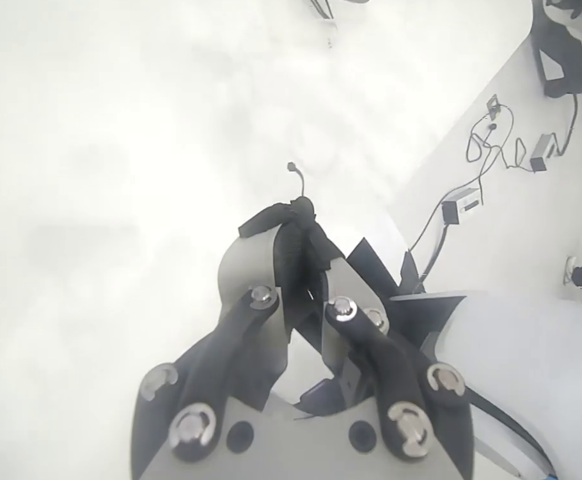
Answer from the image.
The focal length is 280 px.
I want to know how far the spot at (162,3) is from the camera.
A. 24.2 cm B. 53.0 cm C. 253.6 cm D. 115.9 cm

A

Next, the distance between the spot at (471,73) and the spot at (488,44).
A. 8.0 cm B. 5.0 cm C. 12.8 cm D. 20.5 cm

A

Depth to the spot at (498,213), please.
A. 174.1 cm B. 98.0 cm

A

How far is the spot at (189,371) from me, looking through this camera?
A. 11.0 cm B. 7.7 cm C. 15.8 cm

B

